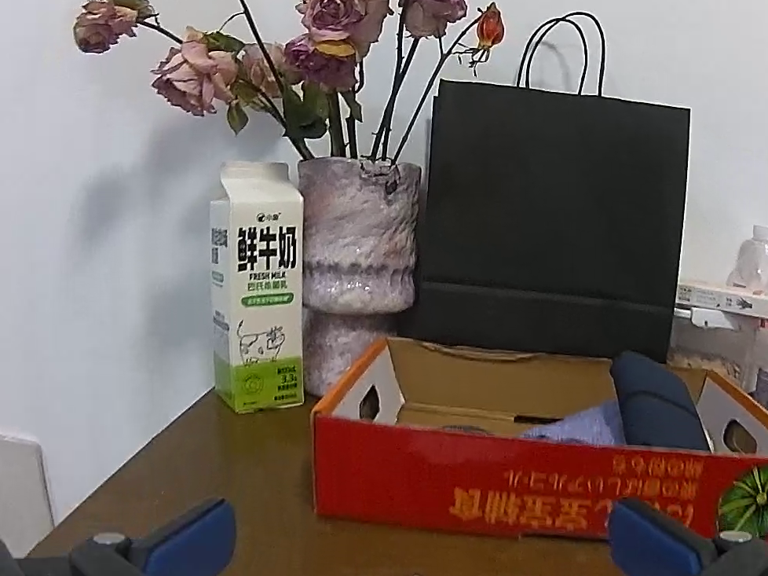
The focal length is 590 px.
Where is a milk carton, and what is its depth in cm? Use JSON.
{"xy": [257, 299], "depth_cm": 52.0}
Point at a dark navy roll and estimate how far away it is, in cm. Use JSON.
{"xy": [654, 401], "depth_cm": 38.2}
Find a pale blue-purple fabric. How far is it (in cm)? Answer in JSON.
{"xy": [572, 424], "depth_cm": 41.1}
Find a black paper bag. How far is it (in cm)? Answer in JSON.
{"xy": [552, 220], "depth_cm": 54.1}
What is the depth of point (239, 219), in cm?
49.2
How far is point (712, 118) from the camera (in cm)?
60.9
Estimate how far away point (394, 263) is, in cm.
55.6
